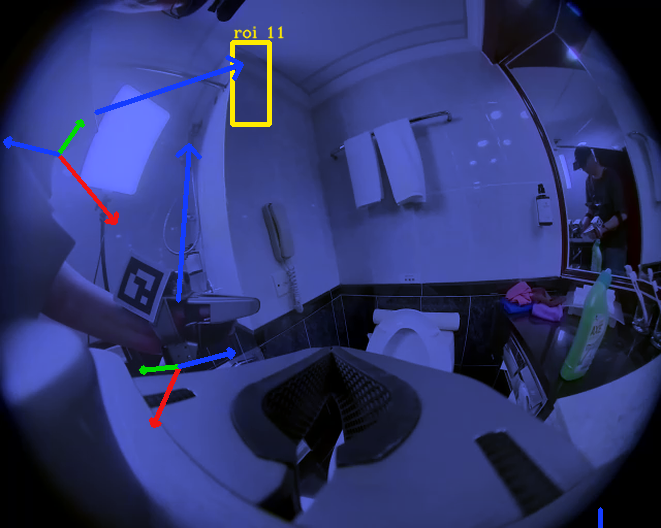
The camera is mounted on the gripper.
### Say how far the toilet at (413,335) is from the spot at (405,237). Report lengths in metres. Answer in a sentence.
The distance separating the toilet at (413,335) and the spot at (405,237) is roughly 0.429 m.

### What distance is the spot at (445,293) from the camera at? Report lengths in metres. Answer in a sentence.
In camera coordinates, the spot at (445,293) has a depth of 0.617 m.

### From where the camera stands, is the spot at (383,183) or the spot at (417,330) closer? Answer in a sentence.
The spot at (383,183) and the spot at (417,330) differ in depth, and the closer of them is the spot at (417,330).

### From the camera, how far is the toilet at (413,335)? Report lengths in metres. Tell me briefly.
The depth at the toilet at (413,335) is 0.526 m.

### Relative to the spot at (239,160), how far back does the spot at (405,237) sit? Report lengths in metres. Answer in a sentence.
Taking the spot at (239,160) as the reference, the spot at (405,237) is farther away by 0.229 m.

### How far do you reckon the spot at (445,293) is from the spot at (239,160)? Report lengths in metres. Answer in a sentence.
The direct distance between the spot at (445,293) and the spot at (239,160) works out to 1.013 m.

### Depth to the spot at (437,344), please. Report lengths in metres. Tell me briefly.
The spot at (437,344) sits 0.459 m from the camera.

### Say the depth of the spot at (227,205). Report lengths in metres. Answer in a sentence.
The distance from the camera to the spot at (227,205) is 0.430 m.

